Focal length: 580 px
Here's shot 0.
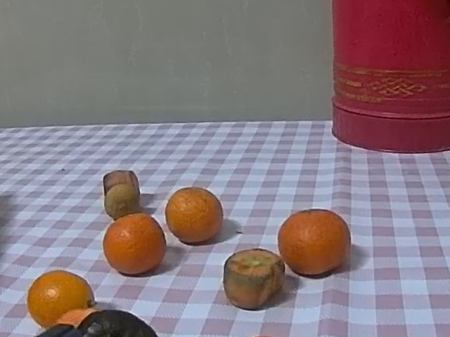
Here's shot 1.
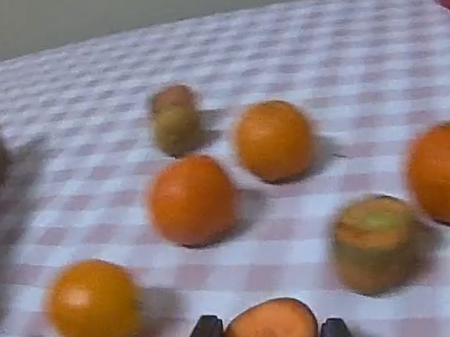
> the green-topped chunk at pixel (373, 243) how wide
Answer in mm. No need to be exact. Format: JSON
{"value_mm": 28}
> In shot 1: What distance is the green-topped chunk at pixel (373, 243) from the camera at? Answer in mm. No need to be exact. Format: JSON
{"value_mm": 182}
